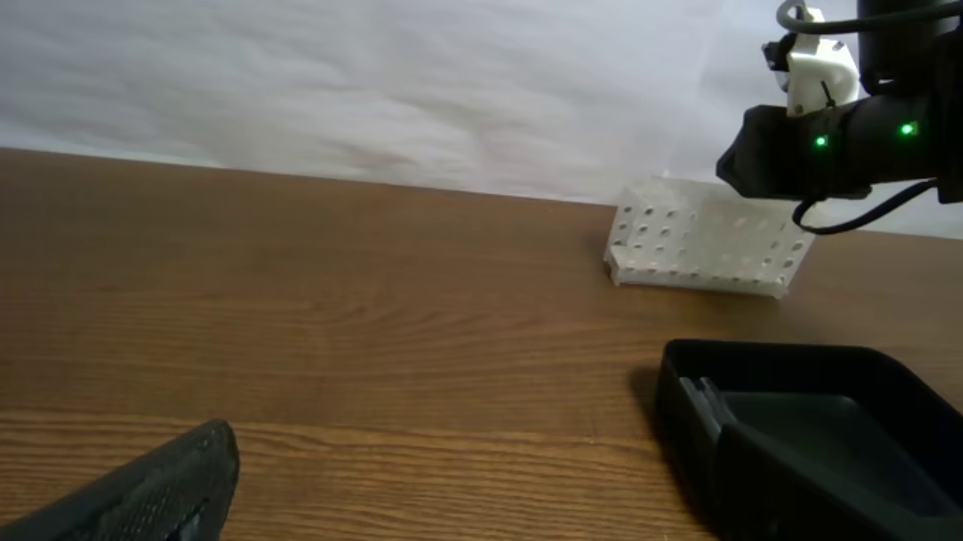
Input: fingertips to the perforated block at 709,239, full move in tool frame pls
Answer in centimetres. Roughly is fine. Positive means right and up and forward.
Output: (22, -10, 36)
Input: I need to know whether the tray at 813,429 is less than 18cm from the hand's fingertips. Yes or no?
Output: no
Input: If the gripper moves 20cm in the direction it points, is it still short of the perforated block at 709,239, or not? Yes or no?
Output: yes
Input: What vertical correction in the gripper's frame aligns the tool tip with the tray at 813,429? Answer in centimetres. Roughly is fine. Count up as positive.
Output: -17
